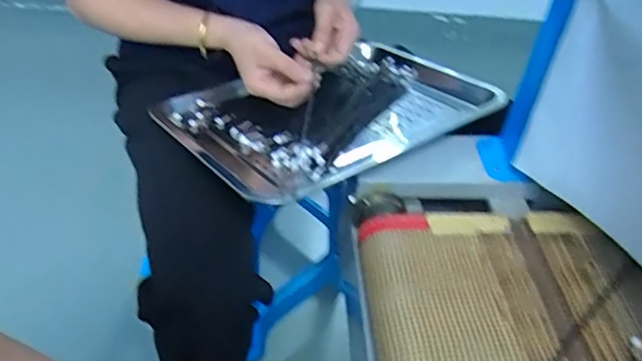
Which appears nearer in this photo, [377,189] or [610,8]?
[610,8]

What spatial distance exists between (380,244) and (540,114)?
0.742 feet

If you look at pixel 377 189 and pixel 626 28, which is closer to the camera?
pixel 626 28

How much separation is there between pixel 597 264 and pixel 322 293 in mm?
708

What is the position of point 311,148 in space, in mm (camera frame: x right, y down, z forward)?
(-11, -37, 623)

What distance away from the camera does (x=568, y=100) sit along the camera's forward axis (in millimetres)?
555

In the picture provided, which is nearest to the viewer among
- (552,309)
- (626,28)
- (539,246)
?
(626,28)

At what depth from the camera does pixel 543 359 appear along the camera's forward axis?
47.6 cm

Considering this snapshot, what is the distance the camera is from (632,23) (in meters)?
0.456

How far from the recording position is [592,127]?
1.757ft

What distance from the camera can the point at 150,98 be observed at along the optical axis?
2.606ft

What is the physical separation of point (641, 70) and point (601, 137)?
91mm

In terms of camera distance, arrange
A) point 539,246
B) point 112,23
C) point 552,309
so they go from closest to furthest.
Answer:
1. point 552,309
2. point 539,246
3. point 112,23

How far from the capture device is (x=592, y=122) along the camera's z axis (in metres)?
0.534

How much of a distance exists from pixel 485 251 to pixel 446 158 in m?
0.125

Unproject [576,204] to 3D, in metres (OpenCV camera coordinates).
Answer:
(0.271, 0.025, 0.574)

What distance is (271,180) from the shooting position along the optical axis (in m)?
0.604

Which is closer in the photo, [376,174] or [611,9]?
[611,9]

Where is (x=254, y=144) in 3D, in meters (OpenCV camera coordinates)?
(-0.082, -0.044, 0.666)

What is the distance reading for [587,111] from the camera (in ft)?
1.757

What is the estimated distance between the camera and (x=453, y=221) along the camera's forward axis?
594mm

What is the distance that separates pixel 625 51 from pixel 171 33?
0.543m
